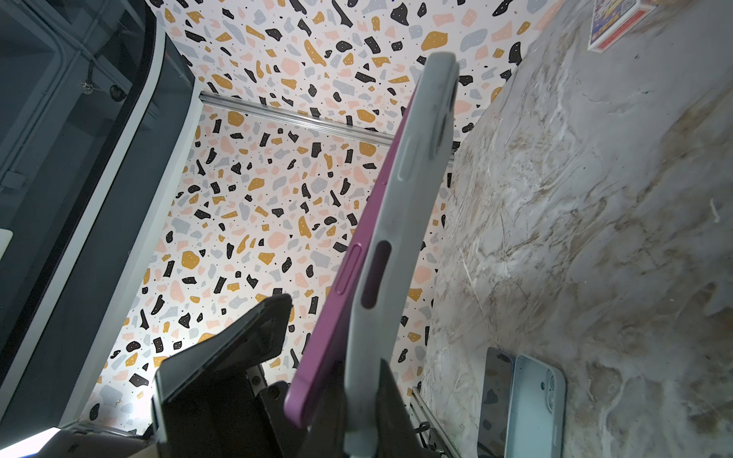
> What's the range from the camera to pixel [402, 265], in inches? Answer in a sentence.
Measured from the camera, pixel [402, 265] is 3.7 in away.
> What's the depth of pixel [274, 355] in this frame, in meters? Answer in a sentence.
The estimated depth of pixel [274, 355] from the camera is 0.164 m.
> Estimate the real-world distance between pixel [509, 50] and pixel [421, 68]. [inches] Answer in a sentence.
Going straight from pixel [509, 50] to pixel [421, 68] covers 7.6 in.
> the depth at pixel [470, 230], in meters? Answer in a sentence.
Along the camera's viewing axis, pixel [470, 230] is 0.601 m out.
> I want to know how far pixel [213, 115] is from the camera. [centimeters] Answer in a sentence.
The distance between the lens and pixel [213, 115] is 97.4 cm.
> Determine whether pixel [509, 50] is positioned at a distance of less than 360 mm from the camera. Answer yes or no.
No.
